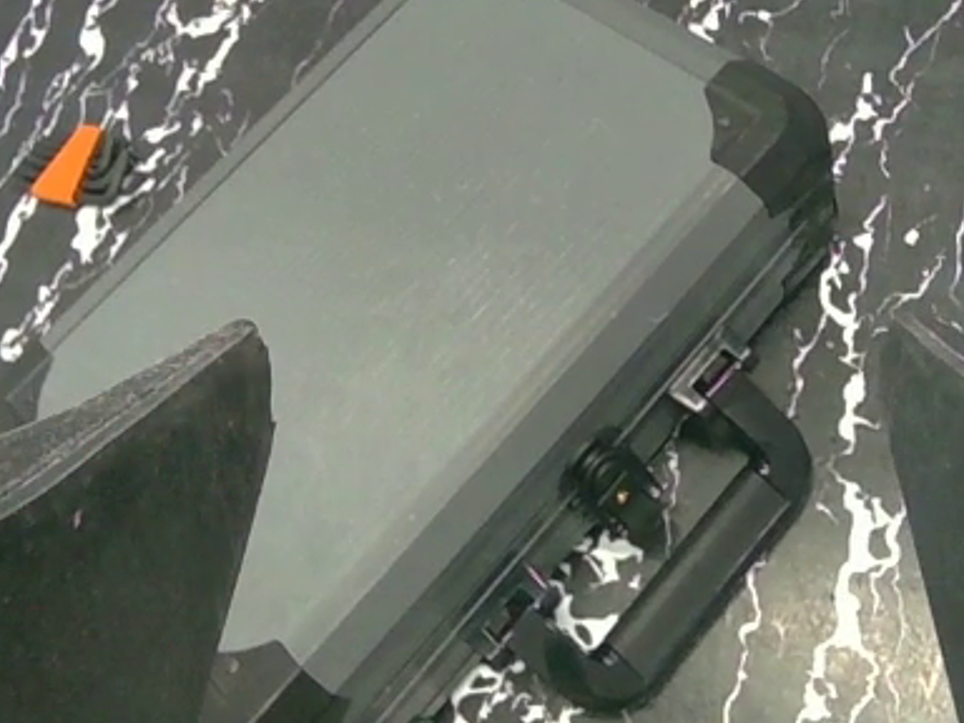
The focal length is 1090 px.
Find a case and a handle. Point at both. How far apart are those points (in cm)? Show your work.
Case: at (513, 224), depth ≈ 42.0 cm
Handle: at (608, 679), depth ≈ 40.9 cm
Difference across the image ≈ 17.5 cm
Depth difference = 42.0 − 40.9 = 1.1 cm
Total distance = √(difference across the image² + depth difference²) = √(17.5² + 1.1²) = 17.5 cm
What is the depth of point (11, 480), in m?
0.09
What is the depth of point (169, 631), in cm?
11.1
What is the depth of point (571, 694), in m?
0.41
